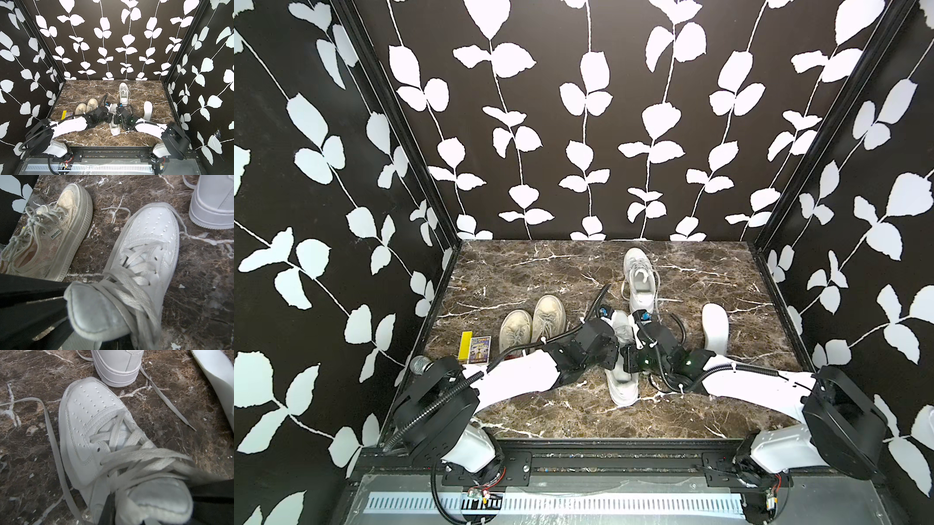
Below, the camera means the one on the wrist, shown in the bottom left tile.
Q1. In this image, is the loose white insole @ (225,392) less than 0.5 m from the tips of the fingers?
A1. yes

